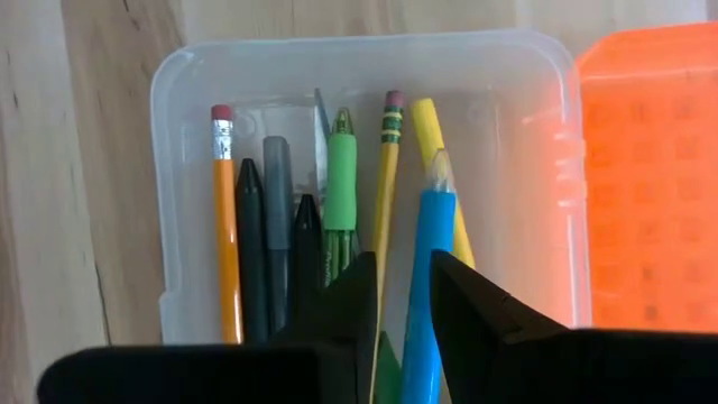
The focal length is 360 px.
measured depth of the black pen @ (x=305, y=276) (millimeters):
132
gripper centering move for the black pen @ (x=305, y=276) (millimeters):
left: 32, down: 16
